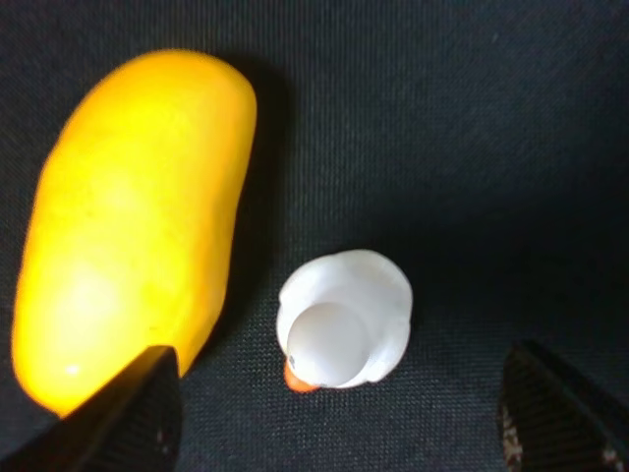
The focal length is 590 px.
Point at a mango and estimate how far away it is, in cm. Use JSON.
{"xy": [129, 216], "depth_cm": 16.7}
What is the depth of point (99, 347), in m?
0.17
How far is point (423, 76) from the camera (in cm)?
21.7
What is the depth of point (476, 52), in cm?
21.7
